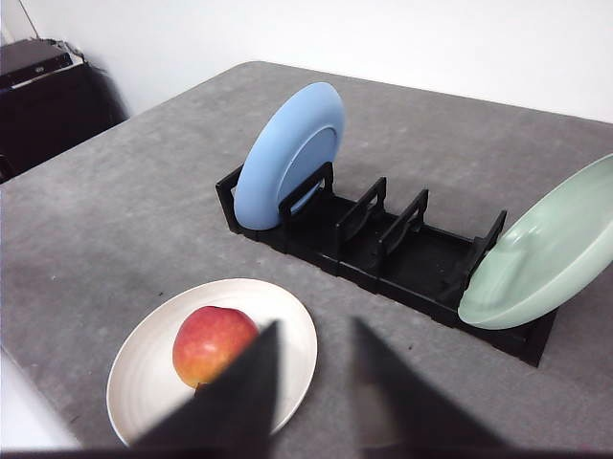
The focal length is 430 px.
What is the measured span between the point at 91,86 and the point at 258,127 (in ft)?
3.776

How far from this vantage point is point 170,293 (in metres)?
0.529

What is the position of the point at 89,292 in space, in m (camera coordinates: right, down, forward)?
(-0.283, 0.080, 0.547)

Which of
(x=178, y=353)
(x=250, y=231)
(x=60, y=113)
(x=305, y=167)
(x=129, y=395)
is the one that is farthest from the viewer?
(x=60, y=113)

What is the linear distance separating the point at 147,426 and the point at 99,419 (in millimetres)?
59

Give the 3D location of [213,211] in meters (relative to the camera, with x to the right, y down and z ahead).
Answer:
(-0.151, -0.025, 0.642)

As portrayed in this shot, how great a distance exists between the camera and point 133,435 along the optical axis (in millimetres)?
377

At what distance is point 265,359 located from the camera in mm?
98

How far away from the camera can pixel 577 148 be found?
2.112 ft

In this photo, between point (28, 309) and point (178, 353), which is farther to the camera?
point (28, 309)

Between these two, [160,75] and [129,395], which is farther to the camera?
[160,75]

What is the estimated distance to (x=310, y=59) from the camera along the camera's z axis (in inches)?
39.25

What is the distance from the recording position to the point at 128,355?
439 mm

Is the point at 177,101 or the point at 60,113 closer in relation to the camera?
the point at 177,101

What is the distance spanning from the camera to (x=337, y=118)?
0.518 metres

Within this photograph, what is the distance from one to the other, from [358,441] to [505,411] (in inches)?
5.02

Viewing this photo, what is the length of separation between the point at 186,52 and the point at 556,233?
1163mm

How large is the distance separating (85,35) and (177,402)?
5.404 feet

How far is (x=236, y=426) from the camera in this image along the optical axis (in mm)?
73

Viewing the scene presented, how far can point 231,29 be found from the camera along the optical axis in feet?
3.613

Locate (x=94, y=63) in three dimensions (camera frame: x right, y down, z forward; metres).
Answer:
(-0.856, -0.641, 1.692)

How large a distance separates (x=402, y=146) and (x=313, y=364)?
0.429m

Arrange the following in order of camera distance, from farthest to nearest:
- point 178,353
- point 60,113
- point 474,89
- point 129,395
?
1. point 60,113
2. point 474,89
3. point 129,395
4. point 178,353
